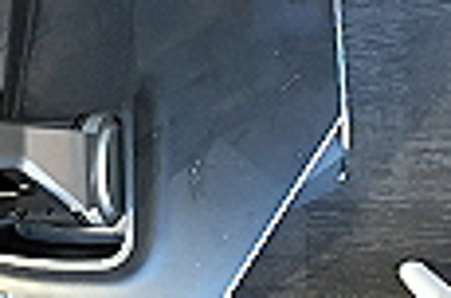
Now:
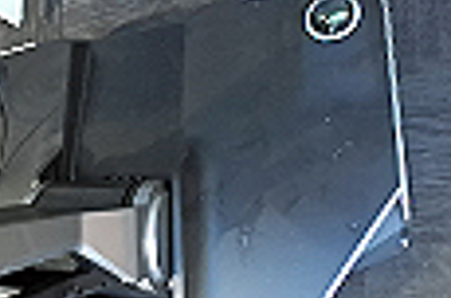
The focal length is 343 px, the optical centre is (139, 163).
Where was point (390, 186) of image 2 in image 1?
[331, 115]
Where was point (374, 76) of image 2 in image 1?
[320, 11]
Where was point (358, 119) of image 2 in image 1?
[305, 52]
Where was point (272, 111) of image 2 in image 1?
[224, 46]
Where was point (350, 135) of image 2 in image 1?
[298, 68]
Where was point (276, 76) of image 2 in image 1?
[228, 11]
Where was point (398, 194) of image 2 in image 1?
[338, 123]
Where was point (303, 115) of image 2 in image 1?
[254, 49]
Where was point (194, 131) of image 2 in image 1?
[145, 67]
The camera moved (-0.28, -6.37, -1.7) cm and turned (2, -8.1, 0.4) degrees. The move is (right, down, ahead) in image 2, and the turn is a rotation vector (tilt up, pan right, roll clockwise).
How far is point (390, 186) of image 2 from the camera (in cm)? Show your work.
Same point in image 1: (331, 115)
Lens distortion: small
Corrected for the turn = (331, 115) rotated by (-2, 8.1, -0.4) degrees = (399, 121)
Shift in y = 121 − 186 = -65 px
Pixels from centre = 121 − 163 = -42 px
Depth = (focal length × move down − pixels from centre × move ahead) ÷ shift = (343 × (-6.37) − (-42) × (-1.7)) ÷ (-65) = (-2184.91 − 71.4) ÷ (-65) = -2256.31 ÷ (-65) = 34.7 cm
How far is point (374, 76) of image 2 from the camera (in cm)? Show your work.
Same point in image 1: (320, 11)
Lens distortion: small
Corrected for the turn = (320, 11) rotated by (-2, 8.1, -0.4) degrees = (383, 11)
Shift in y = 11 − 76 = -65 px
Pixels from centre = 11 − 163 = -152 px
Depth = (focal length × move down − pixels from centre × move ahead) ÷ shift = (343 × (-6.37) − (-152) × (-1.7)) ÷ (-65) = (-2184.91 − 258.4) ÷ (-65) = -2443.31 ÷ (-65) = 37.6 cm
